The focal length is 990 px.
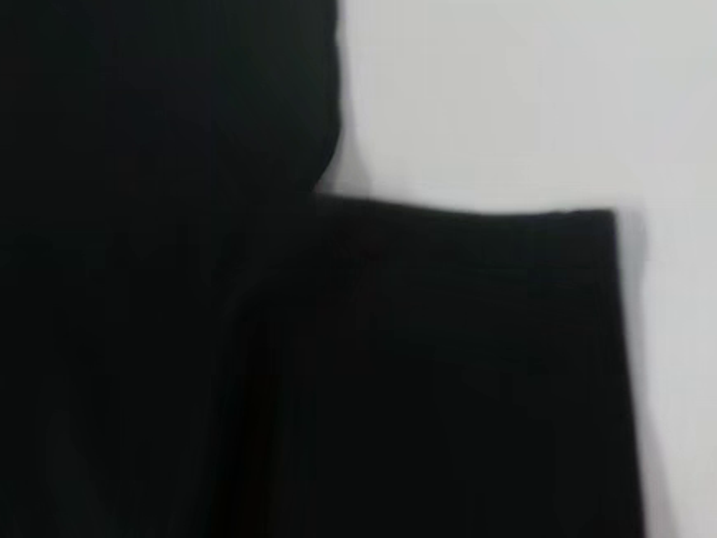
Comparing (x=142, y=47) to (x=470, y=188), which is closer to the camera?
(x=470, y=188)

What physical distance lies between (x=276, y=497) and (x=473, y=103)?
0.117 metres

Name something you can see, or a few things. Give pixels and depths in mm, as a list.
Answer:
- white worktop (712, 45): 259 mm

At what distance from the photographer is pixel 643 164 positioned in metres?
0.253

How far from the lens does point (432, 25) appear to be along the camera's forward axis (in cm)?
28.5

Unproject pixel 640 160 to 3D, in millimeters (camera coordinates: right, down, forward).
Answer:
(71, -27, 253)

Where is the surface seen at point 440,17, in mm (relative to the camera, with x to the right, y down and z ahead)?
(24, -72, 285)

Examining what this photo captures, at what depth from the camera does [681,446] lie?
22.8cm

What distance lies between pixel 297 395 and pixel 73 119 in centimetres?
11.9

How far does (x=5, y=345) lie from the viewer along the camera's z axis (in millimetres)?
286

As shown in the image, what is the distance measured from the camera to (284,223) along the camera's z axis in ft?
0.903

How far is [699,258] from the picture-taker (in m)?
0.241

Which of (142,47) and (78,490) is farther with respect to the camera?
(142,47)

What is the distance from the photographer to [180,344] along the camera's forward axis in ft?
0.887

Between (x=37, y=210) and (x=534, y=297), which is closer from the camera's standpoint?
(x=534, y=297)

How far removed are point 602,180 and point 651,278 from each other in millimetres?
29

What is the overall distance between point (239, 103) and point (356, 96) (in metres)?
0.036

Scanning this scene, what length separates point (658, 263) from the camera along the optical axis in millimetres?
243
